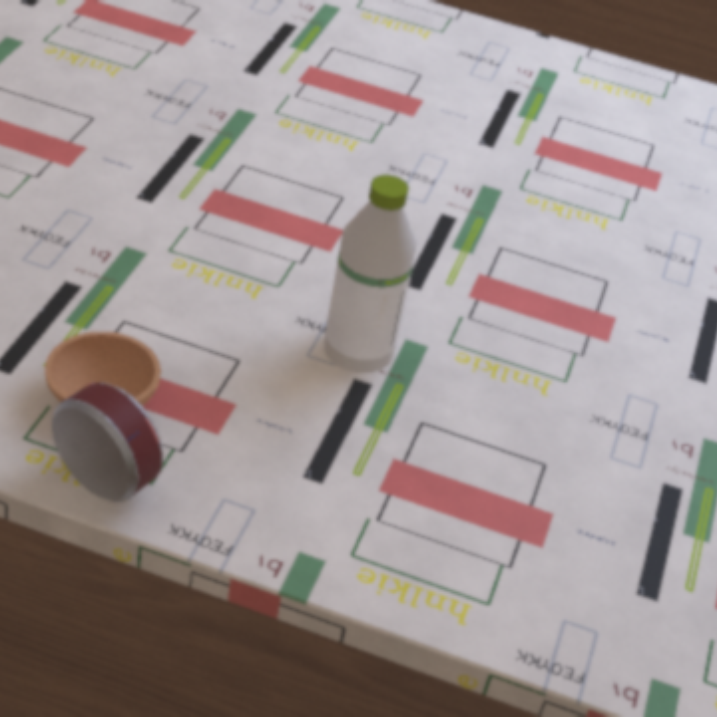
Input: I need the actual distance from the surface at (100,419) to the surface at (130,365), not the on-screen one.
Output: approx. 15.2 cm
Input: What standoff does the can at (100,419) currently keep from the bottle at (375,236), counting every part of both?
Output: approx. 21.3 cm
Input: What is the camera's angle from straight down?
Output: approx. 49°
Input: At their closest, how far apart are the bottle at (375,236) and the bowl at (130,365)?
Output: approx. 15.0 cm
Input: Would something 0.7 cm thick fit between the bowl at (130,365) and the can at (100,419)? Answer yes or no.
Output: yes
